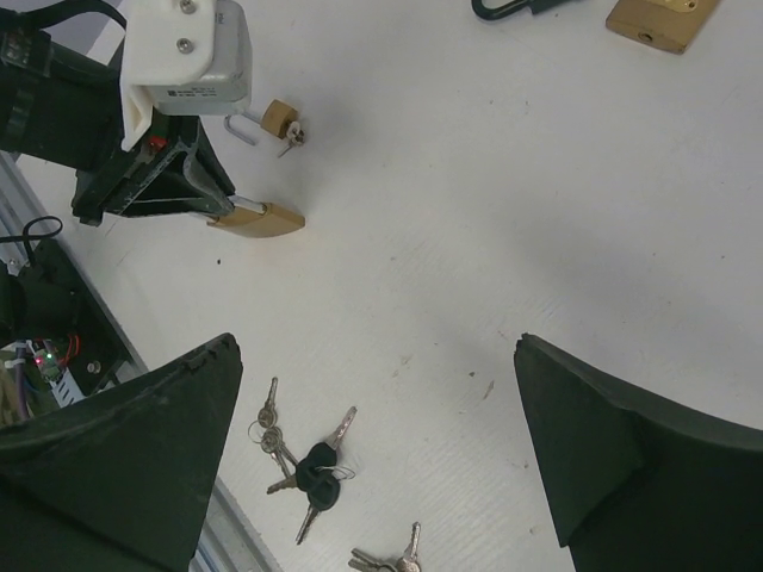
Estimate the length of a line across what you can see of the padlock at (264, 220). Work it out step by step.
Actual size ~ 7.7 cm
Endpoints: (211, 226), (301, 216)
Apparent size = sqrt((301 - 211)**2 + (226 - 216)**2) = 91 px
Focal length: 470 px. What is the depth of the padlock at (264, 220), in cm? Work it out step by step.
Distance from the camera = focal length * actual size / apparent size = 470 * 7.7 / 91 = 39.8 cm
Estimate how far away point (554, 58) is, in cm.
34.6
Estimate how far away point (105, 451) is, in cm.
7.5
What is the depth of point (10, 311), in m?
0.43
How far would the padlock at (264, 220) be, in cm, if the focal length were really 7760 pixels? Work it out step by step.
Distance from the camera = focal length * actual size / apparent size = 7760 * 7.7 / 91 = 656.6 cm
